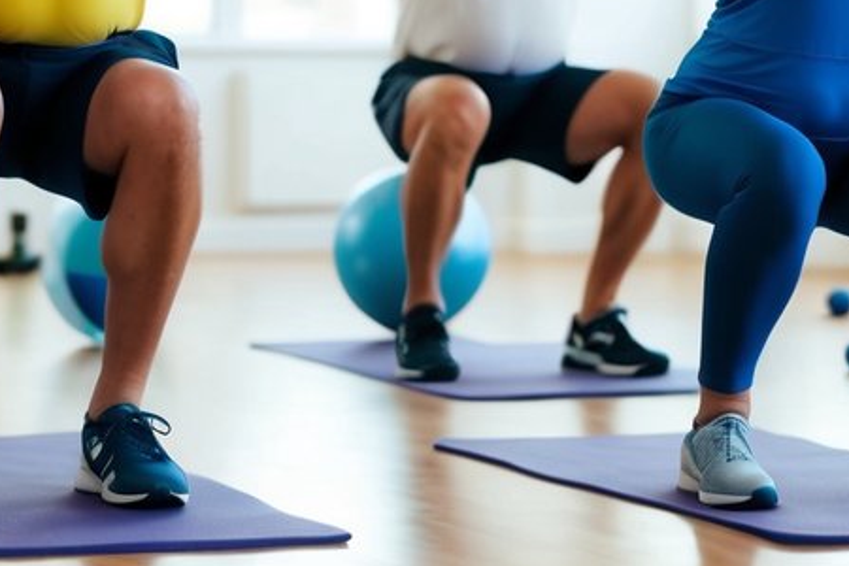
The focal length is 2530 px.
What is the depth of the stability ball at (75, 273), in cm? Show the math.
Edges: (75, 205), (75, 330)
Physical span ≈ 26.4 cm
Span in the image = 330 - 205 = 125 px
Distance from the camera = focal length · physical span / span in the image = 2530 · 26.4 / 125 = 534.3 cm
